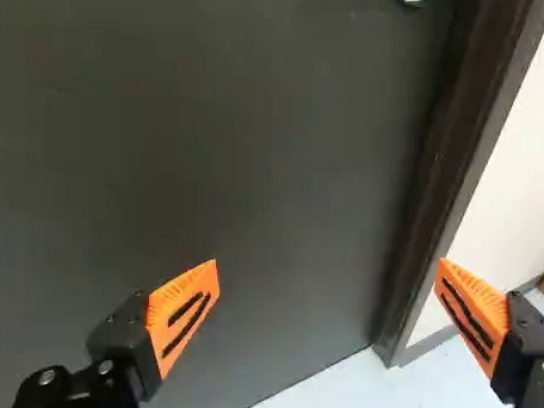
The estimated depth of pixel (66, 133) from the camera is 11.3 inches.
The distance between the camera and pixel (60, 295) comes out to 15.7 inches.
From the camera's viewpoint, the farther of pixel (251, 282) and pixel (42, 50) is pixel (251, 282).
The scene depth at pixel (260, 217) is 16.5 inches.
Between pixel (495, 354) and pixel (78, 60), the nearer to the camera turns out to be pixel (495, 354).
The 3D distance between pixel (260, 217) and pixel (78, 60) comes to 9.9 inches.
